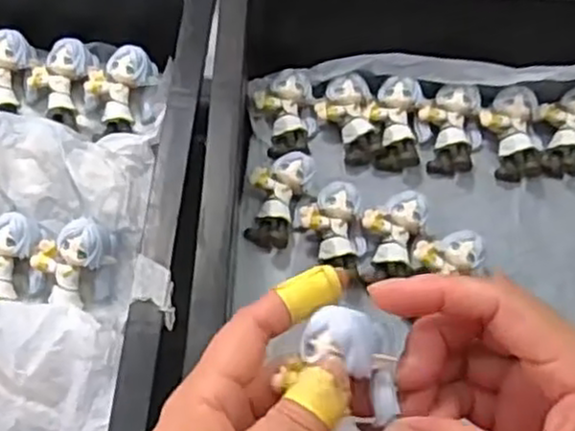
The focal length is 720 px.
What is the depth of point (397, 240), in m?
0.414
